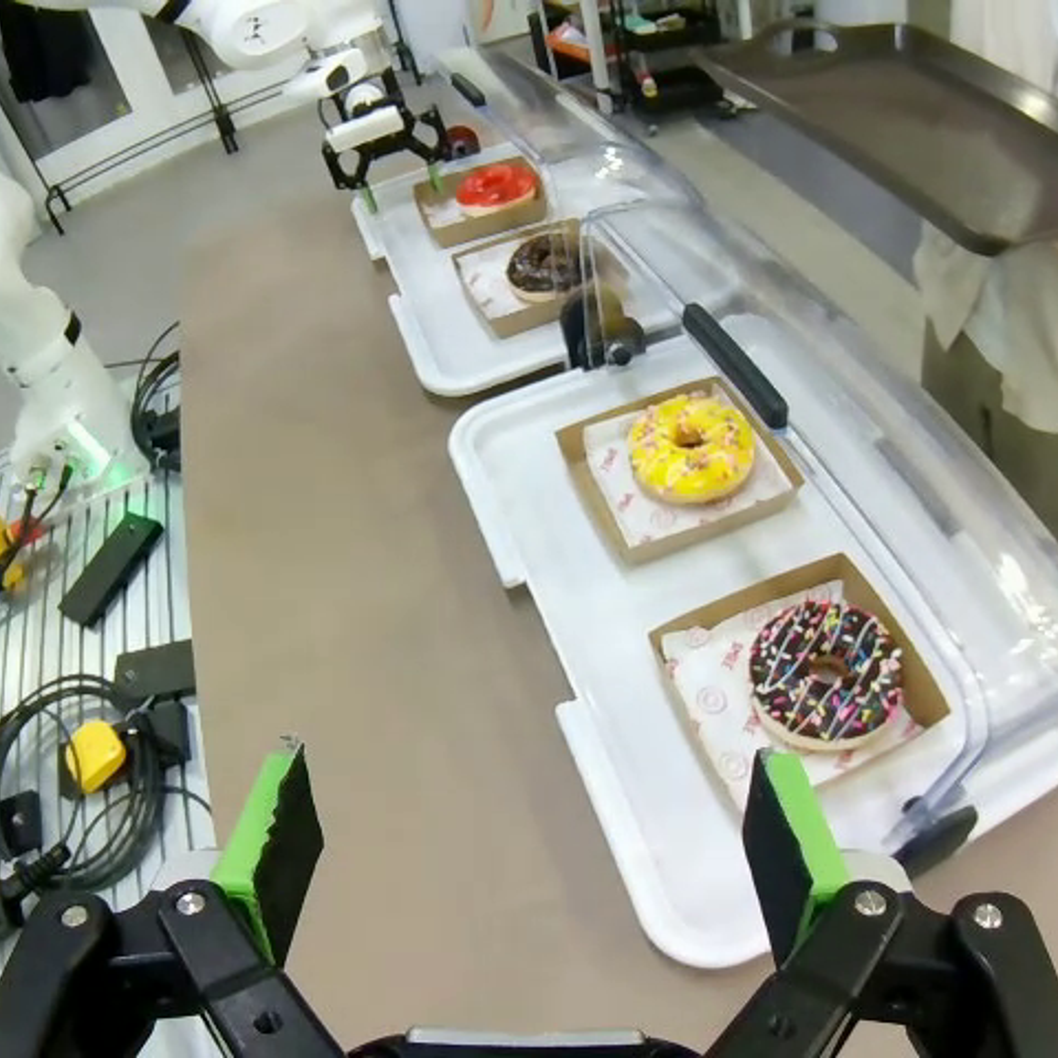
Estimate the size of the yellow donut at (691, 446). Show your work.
Physical size ≈ 8.9 cm
Opposite edges: (631, 448), (752, 448)
Size in the image = 752 - 631 = 121 px
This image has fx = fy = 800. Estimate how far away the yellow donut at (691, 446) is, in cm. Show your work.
Depth = focal length · physical size / size in the image = 800 · 8.9 / 121 = 58.8 cm
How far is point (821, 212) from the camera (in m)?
2.296
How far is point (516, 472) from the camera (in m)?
0.621
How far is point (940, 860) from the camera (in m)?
0.365
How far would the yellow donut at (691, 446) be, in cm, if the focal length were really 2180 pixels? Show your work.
Depth = focal length · physical size / size in the image = 2180 · 8.9 / 121 = 160.3 cm
